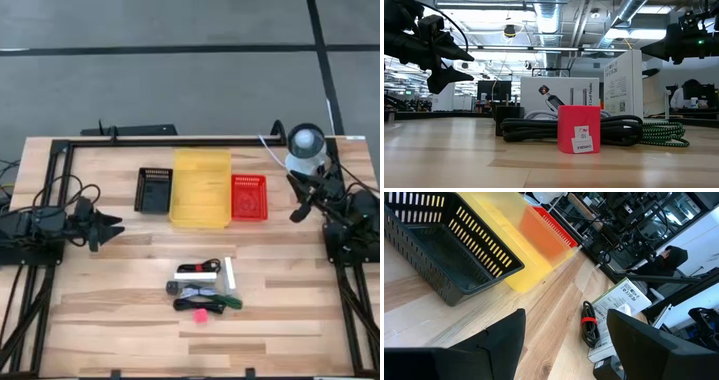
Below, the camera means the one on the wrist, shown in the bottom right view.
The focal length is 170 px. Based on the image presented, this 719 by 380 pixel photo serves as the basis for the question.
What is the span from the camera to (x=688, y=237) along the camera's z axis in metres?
3.371

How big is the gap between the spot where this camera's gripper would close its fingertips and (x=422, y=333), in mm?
150

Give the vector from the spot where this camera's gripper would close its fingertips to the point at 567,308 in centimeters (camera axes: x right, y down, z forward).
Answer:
(2.0, 2.4, 25.3)

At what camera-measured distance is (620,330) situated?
0.089 m

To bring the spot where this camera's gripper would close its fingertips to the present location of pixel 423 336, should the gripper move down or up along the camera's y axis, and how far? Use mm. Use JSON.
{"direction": "down", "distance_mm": 28}

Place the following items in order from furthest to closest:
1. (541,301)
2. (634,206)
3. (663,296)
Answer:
(663,296) → (634,206) → (541,301)

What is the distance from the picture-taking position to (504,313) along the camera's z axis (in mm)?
245

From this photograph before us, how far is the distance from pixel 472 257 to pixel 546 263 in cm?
19.3

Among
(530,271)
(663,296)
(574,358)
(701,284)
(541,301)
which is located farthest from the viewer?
(663,296)

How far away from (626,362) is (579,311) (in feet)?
0.999

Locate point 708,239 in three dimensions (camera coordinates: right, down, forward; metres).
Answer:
(2.979, -0.935, 3.216)

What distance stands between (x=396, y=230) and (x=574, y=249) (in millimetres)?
539

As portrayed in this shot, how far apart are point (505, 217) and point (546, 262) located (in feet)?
0.516

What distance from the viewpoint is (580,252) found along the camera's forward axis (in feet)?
2.194

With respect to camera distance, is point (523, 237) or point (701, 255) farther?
point (701, 255)

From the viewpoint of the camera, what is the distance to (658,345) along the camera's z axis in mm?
63

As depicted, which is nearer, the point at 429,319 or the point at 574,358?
the point at 429,319

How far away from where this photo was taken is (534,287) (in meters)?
0.332

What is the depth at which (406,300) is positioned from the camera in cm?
17.3

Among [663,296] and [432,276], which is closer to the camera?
[432,276]

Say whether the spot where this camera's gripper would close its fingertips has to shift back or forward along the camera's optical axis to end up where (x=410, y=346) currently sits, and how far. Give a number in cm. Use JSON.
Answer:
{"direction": "forward", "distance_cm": 4.3}

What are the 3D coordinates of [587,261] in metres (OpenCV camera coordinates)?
(0.139, -0.106, 0.673)

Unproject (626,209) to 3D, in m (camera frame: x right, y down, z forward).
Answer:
(0.211, -0.224, 0.482)

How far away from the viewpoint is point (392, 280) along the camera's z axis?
6.90 inches

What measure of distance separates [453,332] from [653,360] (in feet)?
0.624

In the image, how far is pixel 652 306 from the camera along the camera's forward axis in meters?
0.719
